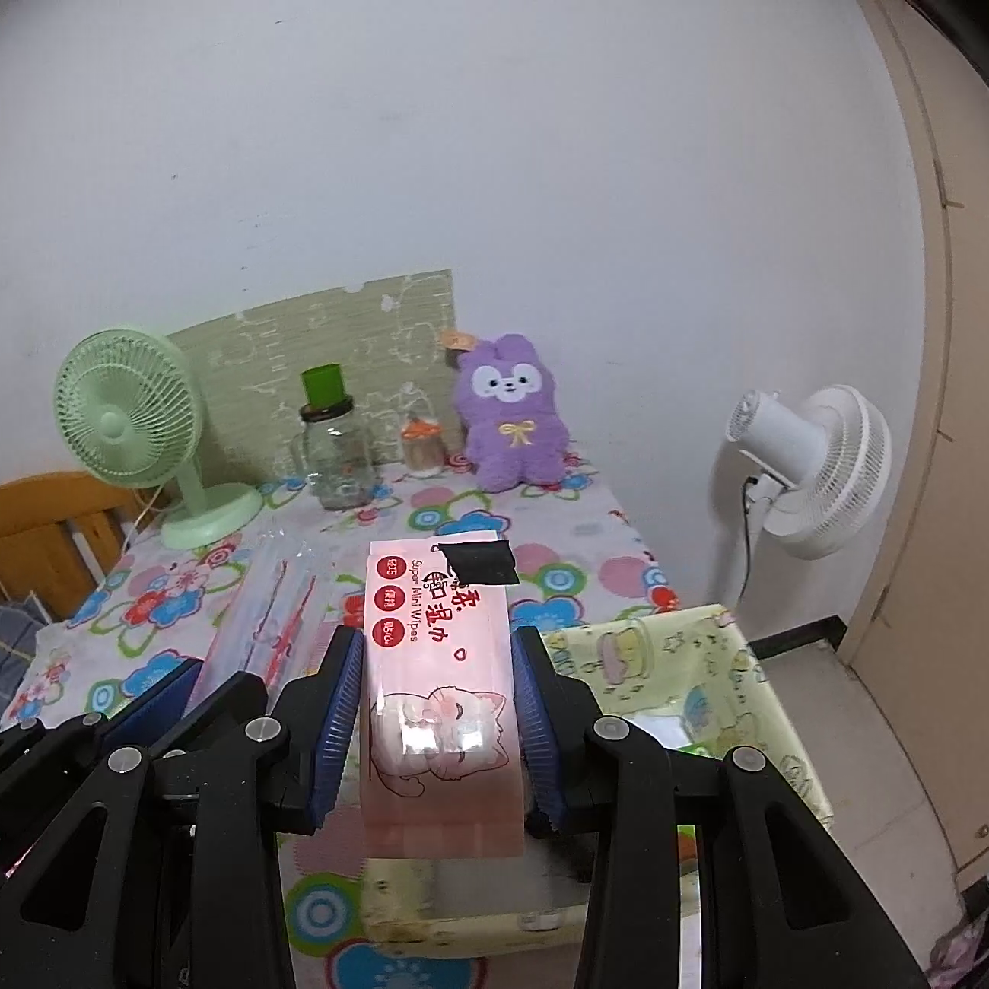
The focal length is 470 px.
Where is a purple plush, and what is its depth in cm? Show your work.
Position in the image: (504, 386)
Endpoints: (466, 423), (553, 404)
Size in the image = √((553 - 466)² + (423 - 404)²) = 89 px
True size ≈ 11.9 cm
Depth = focal length × true size / size in the image = 470 × 11.9 / 89 = 62.8 cm
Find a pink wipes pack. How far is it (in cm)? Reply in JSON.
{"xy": [440, 787], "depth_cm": 10.1}
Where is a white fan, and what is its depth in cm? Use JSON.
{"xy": [825, 455], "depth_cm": 50.5}
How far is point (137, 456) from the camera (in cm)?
48.8
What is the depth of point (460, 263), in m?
0.59
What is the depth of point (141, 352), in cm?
43.2
